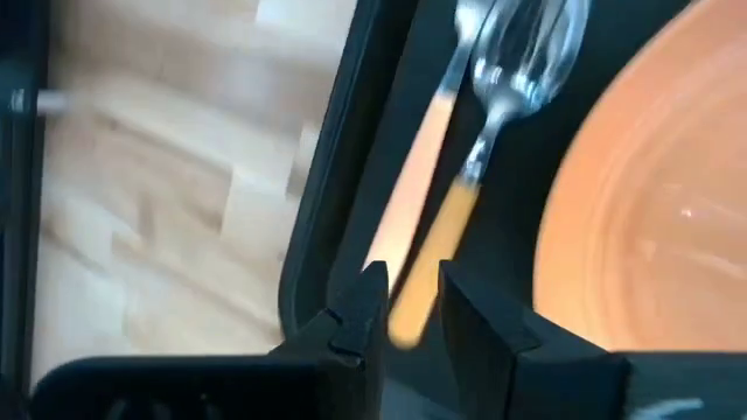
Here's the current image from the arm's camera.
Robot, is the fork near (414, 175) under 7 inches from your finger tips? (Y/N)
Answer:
Y
